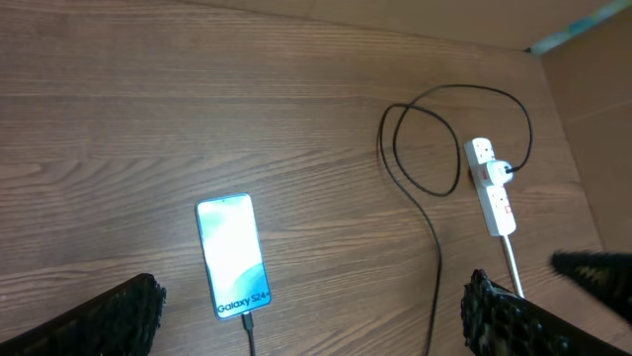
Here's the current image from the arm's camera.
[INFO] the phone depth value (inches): 17.3
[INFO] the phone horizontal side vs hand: left
